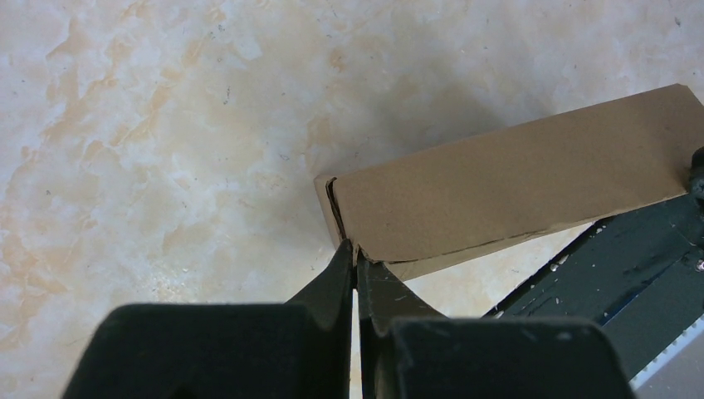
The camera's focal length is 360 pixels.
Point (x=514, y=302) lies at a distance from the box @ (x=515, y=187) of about 15.7 cm.
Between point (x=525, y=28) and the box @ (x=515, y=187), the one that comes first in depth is the box @ (x=515, y=187).
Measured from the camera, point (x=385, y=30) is 23.7 cm away.
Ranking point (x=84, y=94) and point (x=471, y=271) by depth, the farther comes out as point (x=471, y=271).
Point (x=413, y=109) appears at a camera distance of 24.4 cm.
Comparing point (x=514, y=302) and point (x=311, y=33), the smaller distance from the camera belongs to point (x=311, y=33).
